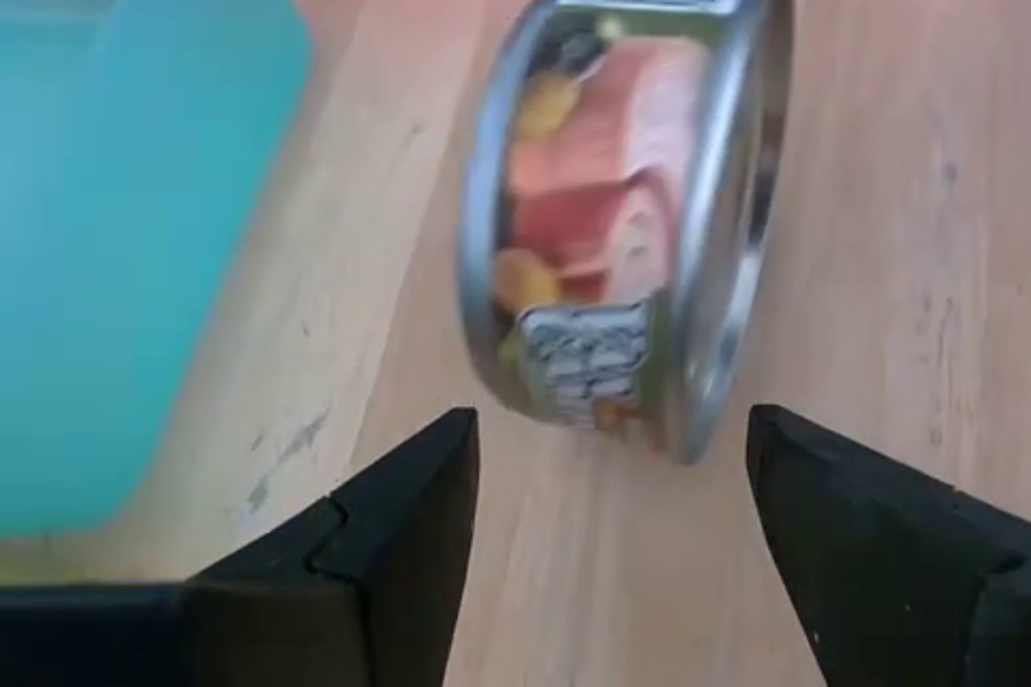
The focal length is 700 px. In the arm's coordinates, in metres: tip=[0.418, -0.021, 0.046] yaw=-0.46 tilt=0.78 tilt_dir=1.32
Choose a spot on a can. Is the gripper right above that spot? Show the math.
Can: pixel (632, 127)
Where the gripper would land: (612, 430)
Error right in the image ≈ 0.008 m
Error up in the image ≈ 0.031 m
Image right, in the arm's axes = (cos(yaw), sin(yaw)) = (cos(-0.46), sin(-0.46)) = (0.896, -0.444)
Image up, in the arm's axes = (-sin(yaw), cos(yaw)) = (0.444, 0.896)
Move = error right × image right + error up × image up = 0.008 × (0.896, -0.444) + 0.031 × (0.444, 0.896) = (0.021, 0.024) m
Target = tip + move = (0.418, -0.021) + (0.021, 0.024) = (0.439, 0.003) m
Length of the move = √(0.021² + 0.024²) = 0.032 m
Lined up (within 0.02 m)? 0.032 ≥ 0.02, so no
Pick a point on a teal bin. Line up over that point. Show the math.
Teal bin: pixel (26, 418)
Where the gripper would land: (612, 430)
Error right in the image ≈ -0.131 m
Error up in the image ≈ 0.013 m
Image right, in the arm's axes = (cos(yaw), sin(yaw)) = (cos(-0.46), sin(-0.46)) = (0.896, -0.444)
Image up, in the arm's axes = (-sin(yaw), cos(yaw)) = (0.444, 0.896)
Move = error right × image right + error up × image up = -0.131 × (0.896, -0.444) + 0.013 × (0.444, 0.896) = (-0.112, 0.070) m
Target = tip + move = (0.418, -0.021) + (-0.112, 0.070) = (0.306, 0.049) m
Length of the move = √((-0.112)² + 0.070²) = 0.132 m
Already lined up (within 0.02 m)? 0.132 ≥ 0.02, so no
